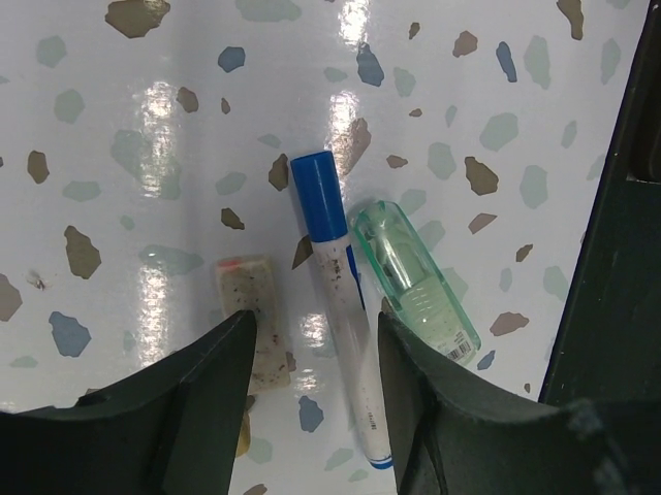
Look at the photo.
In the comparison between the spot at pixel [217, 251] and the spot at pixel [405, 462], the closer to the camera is the spot at pixel [405, 462].
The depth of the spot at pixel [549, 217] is 0.185 meters.
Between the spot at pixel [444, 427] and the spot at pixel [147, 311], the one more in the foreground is the spot at pixel [444, 427].
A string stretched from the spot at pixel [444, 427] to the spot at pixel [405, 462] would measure 0.036 meters.
